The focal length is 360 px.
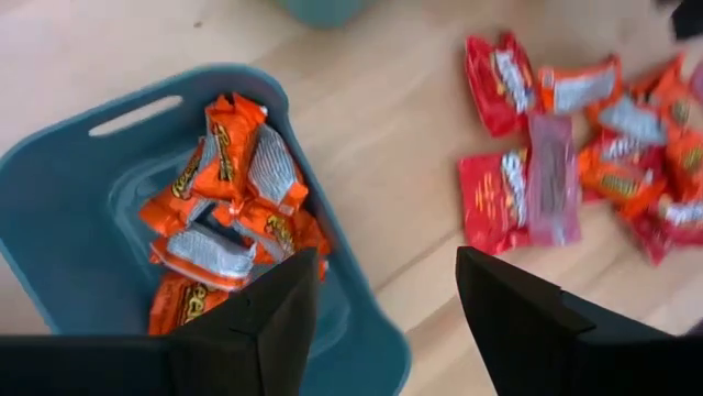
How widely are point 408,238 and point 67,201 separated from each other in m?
0.220

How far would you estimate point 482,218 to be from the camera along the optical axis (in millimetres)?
278

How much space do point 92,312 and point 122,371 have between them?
7.59 inches

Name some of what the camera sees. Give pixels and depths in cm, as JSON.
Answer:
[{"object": "blue bowl", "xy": [66, 209], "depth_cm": 19.4}]

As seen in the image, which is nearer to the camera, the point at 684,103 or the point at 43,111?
the point at 43,111

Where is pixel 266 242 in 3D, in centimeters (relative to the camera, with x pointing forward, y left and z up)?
(22.5, 5.6, -2.6)

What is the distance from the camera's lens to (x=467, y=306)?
9.7cm

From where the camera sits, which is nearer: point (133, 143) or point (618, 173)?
point (133, 143)

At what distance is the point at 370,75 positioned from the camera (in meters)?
0.268

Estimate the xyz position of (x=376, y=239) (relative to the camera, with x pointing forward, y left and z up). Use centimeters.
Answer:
(27.5, -1.7, -2.9)

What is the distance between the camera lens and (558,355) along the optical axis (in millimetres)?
62

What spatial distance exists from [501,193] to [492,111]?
0.210 ft

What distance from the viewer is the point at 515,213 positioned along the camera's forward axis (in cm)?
28.5

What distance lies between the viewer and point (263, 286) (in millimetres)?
76

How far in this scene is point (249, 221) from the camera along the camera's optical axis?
0.713 feet

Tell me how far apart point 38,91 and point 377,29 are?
9.02 inches

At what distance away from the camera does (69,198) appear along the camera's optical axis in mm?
197
